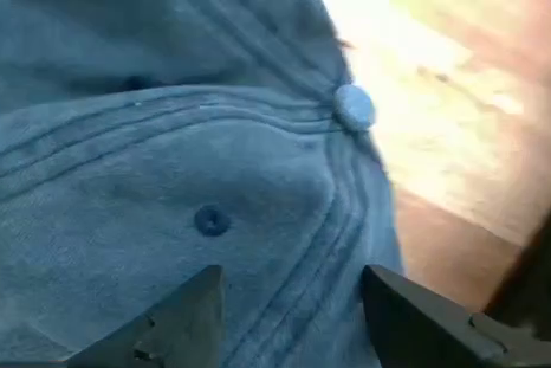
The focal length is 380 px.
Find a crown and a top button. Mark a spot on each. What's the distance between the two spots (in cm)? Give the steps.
Crown: at (232, 178), depth ≈ 10.6 cm
Top button: at (354, 107), depth ≈ 12.9 cm
Difference in the image plane ≈ 4.7 cm
Depth difference = 12.9 - 10.6 = 2.3 cm
Straight-line distance = √(difference in the image plane² + depth difference²) = √(4.7² + 2.3²) = 5.2 cm
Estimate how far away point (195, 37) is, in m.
0.113
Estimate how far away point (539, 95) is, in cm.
14.9
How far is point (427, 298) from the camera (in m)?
0.080
